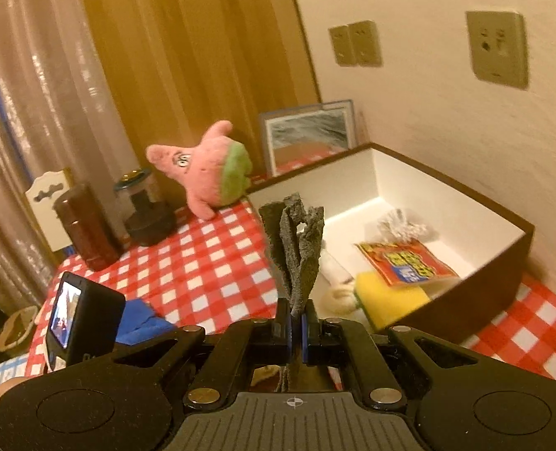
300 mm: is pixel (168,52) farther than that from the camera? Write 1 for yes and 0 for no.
1

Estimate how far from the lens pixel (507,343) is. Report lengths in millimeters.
Depth: 256 mm.

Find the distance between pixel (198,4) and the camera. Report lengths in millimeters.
580 mm or so.

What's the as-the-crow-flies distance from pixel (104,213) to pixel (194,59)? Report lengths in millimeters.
424 mm or so.

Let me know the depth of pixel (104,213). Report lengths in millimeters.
That's 659 mm.

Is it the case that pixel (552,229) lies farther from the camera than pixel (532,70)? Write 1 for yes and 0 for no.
1

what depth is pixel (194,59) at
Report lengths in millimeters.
Its depth is about 644 mm.

